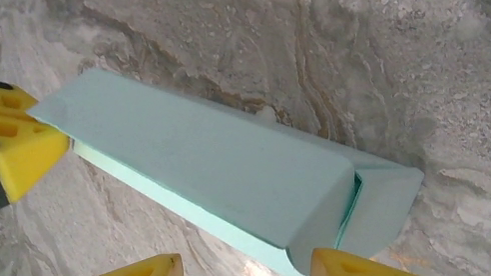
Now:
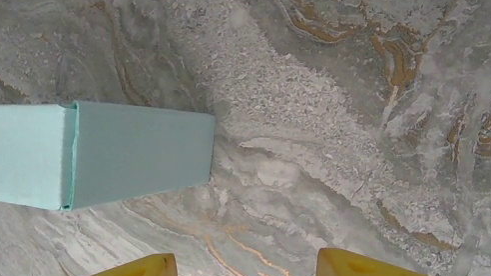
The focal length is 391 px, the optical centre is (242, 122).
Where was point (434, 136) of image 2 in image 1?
out of view
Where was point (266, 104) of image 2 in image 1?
[487, 134]
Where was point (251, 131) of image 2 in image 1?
[459, 160]
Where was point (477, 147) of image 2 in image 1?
out of view
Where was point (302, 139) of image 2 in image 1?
out of view
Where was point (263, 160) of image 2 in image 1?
[469, 195]
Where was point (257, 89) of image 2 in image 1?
[478, 115]
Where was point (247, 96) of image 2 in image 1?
[462, 120]
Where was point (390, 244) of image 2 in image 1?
out of view
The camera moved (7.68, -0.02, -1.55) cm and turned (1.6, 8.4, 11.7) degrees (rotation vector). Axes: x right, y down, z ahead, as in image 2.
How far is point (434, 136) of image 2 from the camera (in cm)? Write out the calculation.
In image 1: out of view, so can't triangulate
Depth ≈ 18.2 cm
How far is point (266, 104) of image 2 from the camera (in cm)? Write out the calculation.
In image 1: (487, 134)
Lens distortion: small
With the camera's turn undone = (487, 134) rotated by (-1.6, -8.4, -11.7) degrees = (412, 103)
Disparity in x = 412 - 266 = 146 px
Pixels from centre = 412 - 242 = 170 px
Depth = (focal length · move right - pixels from centre · move ahead) / disparity = (391 · 7.68 - 170 · (-1.55)) / 146 = (3002.88 - (-263.5)) / 146 = 3266.38 / 146 = 22.4 cm
